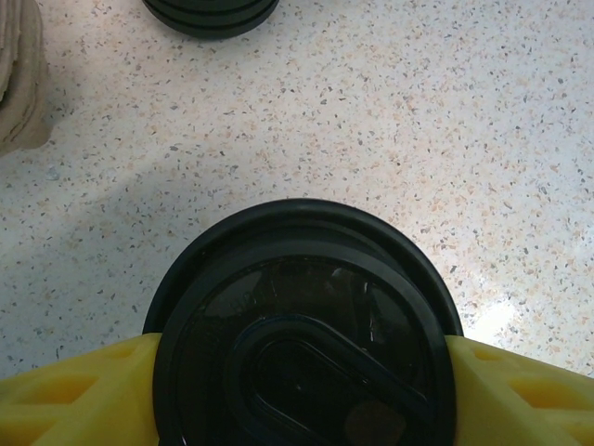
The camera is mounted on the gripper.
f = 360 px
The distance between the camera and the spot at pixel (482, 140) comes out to 23.0cm.
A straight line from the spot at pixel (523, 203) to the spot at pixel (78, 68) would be 29.2cm long.
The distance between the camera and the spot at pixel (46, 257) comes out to 20.7cm.
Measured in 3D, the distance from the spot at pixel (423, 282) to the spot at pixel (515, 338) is 16.3cm.
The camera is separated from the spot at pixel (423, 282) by 9.4cm.
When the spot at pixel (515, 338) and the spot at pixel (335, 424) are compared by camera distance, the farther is the spot at pixel (515, 338).
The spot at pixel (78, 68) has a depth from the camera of 22.3cm.
